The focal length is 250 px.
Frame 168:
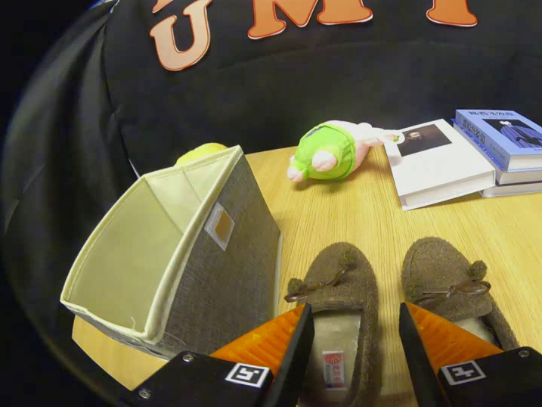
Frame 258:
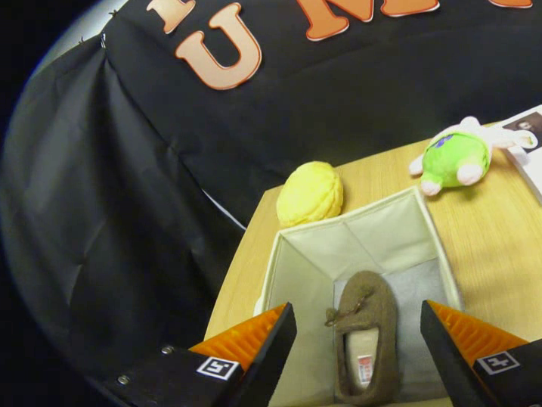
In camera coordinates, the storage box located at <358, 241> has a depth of 29 centimeters.
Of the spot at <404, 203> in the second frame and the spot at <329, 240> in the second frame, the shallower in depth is the spot at <404, 203> in the second frame.
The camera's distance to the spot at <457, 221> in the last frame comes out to 32 centimeters.
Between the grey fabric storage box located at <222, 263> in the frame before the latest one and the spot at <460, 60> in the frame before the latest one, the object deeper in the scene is the spot at <460, 60> in the frame before the latest one.
